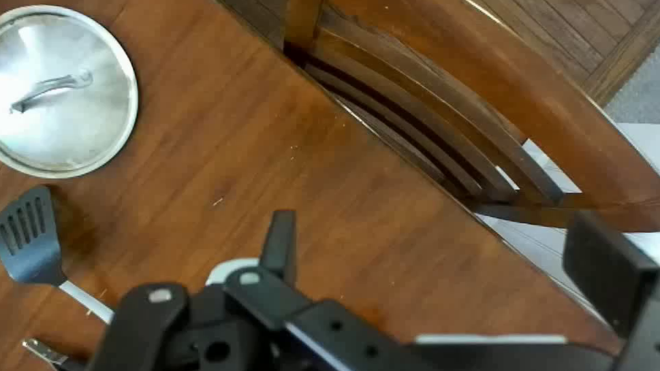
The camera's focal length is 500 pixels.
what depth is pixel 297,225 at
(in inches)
approx. 24 in
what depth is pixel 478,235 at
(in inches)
approx. 25 in
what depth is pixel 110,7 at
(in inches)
approx. 22 in
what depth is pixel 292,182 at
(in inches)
approx. 24 in
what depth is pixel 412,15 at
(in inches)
approx. 17 in
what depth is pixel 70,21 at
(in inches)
approx. 22 in
